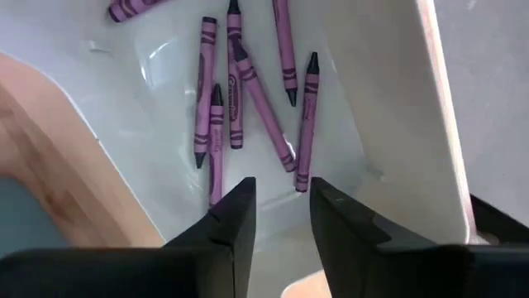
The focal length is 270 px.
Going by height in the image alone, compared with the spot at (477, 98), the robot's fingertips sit lower.
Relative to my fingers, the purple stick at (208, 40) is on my left.
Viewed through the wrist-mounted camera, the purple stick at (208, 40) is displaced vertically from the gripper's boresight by 5.9 centimetres up.
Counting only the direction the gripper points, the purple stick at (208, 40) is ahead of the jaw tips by 7.4 centimetres.
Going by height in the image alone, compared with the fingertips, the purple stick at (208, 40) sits higher.
